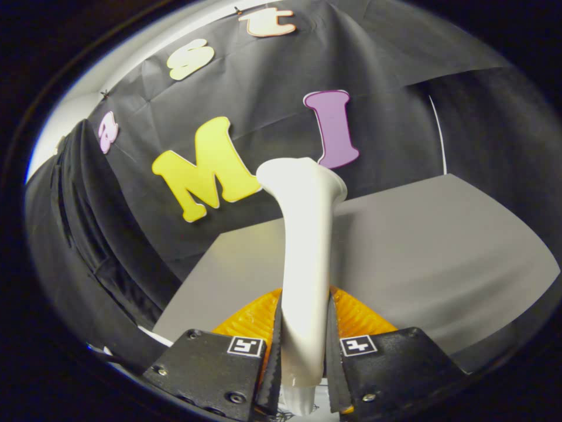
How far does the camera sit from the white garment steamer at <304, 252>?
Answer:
12.2 centimetres
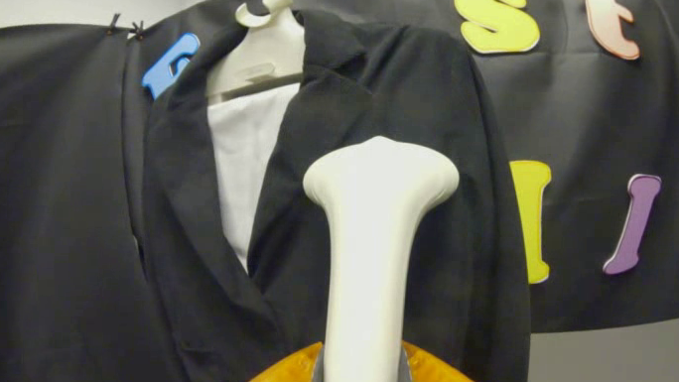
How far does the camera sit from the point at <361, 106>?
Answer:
24.6 centimetres
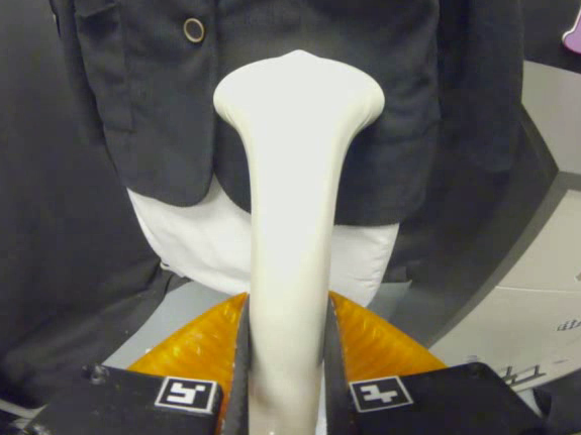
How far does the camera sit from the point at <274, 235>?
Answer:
12.9 centimetres
